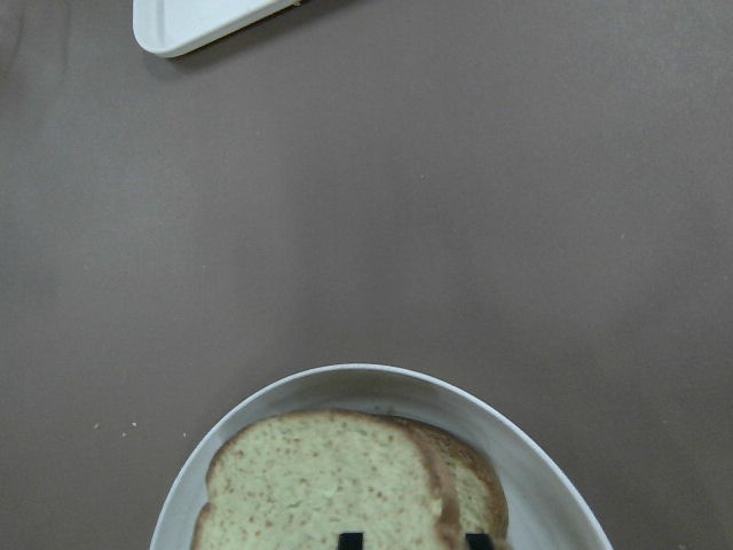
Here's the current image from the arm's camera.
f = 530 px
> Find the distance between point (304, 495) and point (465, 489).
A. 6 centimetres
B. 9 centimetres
A
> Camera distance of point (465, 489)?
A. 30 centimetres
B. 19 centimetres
B
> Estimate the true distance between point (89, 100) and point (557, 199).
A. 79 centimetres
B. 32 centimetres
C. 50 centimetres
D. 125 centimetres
B
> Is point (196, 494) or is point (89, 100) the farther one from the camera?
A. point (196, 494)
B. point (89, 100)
B
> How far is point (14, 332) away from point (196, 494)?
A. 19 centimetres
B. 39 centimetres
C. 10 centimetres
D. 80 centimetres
A
